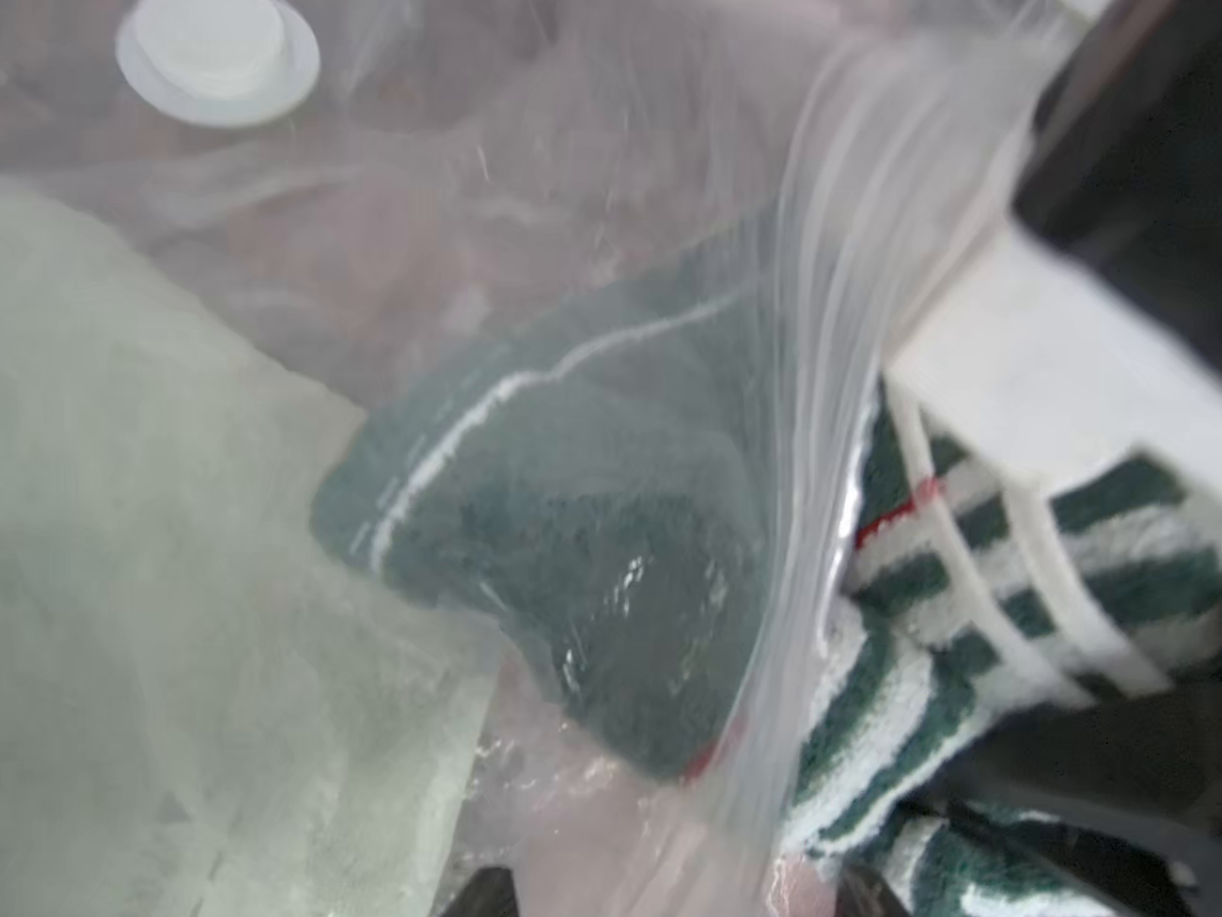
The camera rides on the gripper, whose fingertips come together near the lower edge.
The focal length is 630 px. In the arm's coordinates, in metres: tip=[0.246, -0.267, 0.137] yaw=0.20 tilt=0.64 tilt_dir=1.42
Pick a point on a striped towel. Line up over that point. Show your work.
Striped towel: pixel (914, 690)
Going straight down, the gripper lands at: (583, 746)
Error right in the picture ≈ 0.046 m
Error up in the picture ≈ 0.027 m
Picture right, in the arm's axes = (cos(yaw), sin(yaw)) = (cos(0.20), sin(0.20)) = (0.980, 0.199)
Picture up, in the arm's axes = (-sin(yaw), cos(yaw)) = (-0.199, 0.980)
Move = error right × picture right + error up × picture up = 0.046 × (0.980, 0.199) + 0.027 × (-0.199, 0.980) = (0.040, 0.036) m
Goal = tip + move = (0.246, -0.267) + (0.040, 0.036) = (0.286, -0.231) m
Distance to move = √(0.040² + 0.036²) = 0.054 m
Lined up to begin with (within 0.02 m)? 0.054 ≥ 0.02, so no
